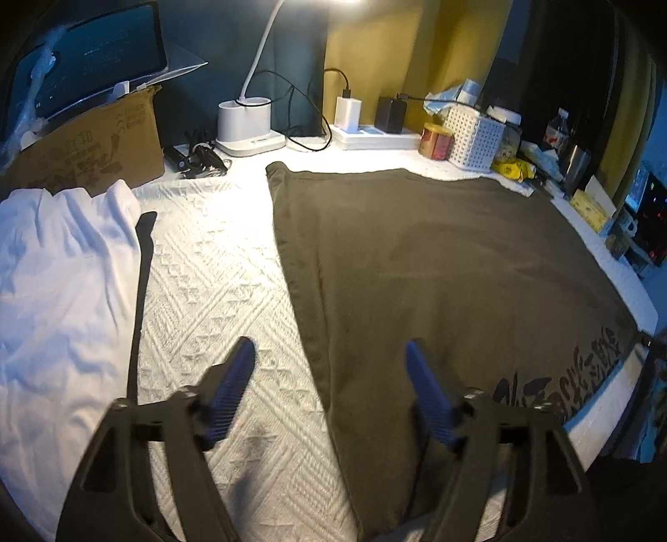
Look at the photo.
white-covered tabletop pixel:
(208, 271)
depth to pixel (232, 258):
199 mm
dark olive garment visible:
Y
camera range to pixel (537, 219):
312 mm
